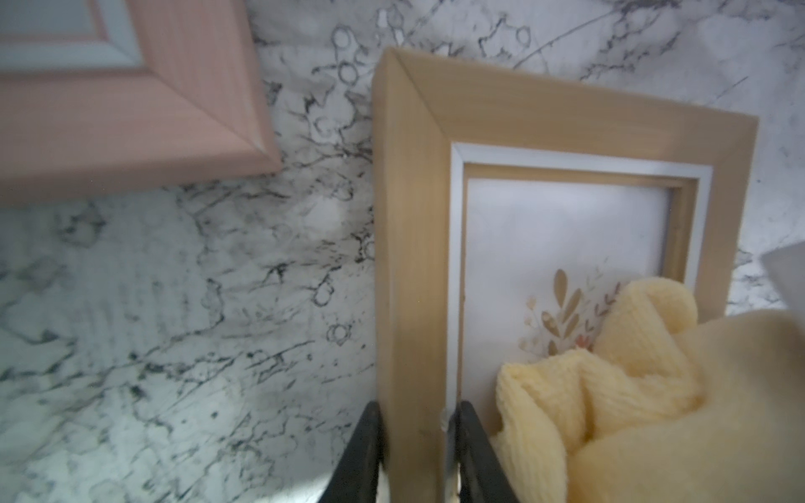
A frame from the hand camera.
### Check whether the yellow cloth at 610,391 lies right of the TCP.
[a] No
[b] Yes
b

